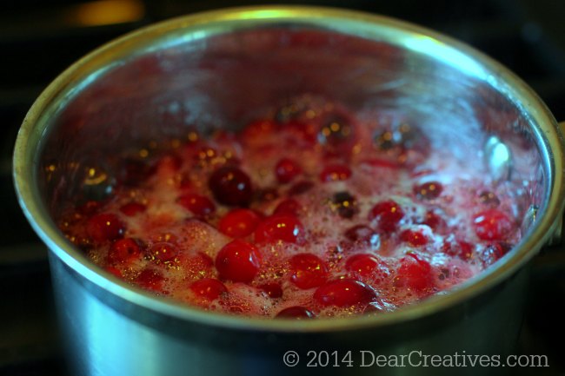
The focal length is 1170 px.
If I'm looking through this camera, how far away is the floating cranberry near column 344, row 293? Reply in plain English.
The z-distance from the camera to the floating cranberry near column 344, row 293 is 345 mm.
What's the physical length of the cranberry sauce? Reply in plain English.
The estimate for the length of the cranberry sauce is 156 mm.
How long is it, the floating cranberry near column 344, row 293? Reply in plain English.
A ruler laid along the floating cranberry near column 344, row 293 would read about 18 mm.
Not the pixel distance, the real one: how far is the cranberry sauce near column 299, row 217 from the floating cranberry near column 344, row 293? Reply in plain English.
The estimated distance from the floating cranberry near column 344, row 293 to the cranberry sauce near column 299, row 217 is 65 mm.
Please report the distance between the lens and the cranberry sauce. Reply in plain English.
The cranberry sauce has a depth from the camera of 405 mm.
